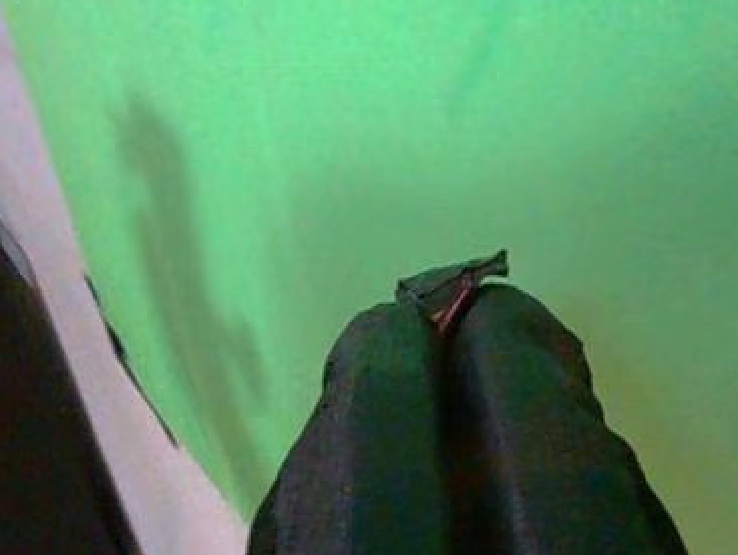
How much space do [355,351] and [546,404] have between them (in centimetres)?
2.1

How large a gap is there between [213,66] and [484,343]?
0.464 ft

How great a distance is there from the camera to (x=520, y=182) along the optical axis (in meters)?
0.12

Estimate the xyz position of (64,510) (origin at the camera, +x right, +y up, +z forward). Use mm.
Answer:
(-327, -249, 860)

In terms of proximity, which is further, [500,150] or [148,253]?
[148,253]

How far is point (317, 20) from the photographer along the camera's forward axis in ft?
0.50

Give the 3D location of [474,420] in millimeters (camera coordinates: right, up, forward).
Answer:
(10, -13, 74)

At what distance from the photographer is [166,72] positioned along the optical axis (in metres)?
0.23

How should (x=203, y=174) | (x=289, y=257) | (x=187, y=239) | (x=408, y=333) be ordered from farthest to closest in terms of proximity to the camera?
1. (x=187, y=239)
2. (x=203, y=174)
3. (x=289, y=257)
4. (x=408, y=333)

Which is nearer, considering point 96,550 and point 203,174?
point 203,174

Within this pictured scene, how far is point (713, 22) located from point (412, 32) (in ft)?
0.18

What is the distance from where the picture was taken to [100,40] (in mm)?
276

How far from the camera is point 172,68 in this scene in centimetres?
22.9

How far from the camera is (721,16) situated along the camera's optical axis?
8.4cm

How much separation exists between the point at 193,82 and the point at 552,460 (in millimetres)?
179

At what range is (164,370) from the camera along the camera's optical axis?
1.330 feet

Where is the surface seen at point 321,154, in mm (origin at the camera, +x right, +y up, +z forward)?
(-10, 27, 173)

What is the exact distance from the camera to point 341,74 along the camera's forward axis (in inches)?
6.04

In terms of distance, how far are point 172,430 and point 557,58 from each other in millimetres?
405

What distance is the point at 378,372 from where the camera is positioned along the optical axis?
0.08 m

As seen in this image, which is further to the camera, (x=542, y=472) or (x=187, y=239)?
(x=187, y=239)

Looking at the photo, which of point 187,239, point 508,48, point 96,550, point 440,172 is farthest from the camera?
point 96,550

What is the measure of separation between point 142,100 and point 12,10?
16.1 cm
